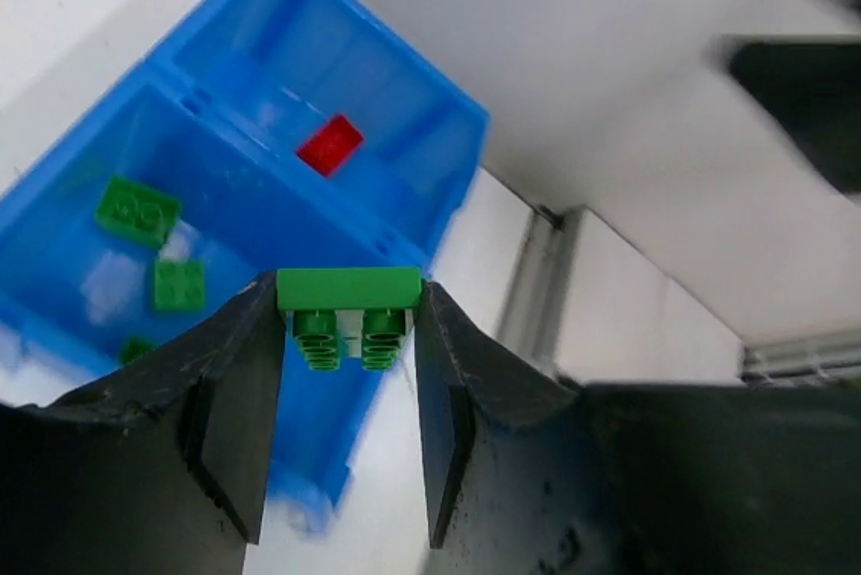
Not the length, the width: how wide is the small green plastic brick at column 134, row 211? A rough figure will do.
2 inches, roughly.
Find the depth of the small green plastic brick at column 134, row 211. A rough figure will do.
That's 15 inches.
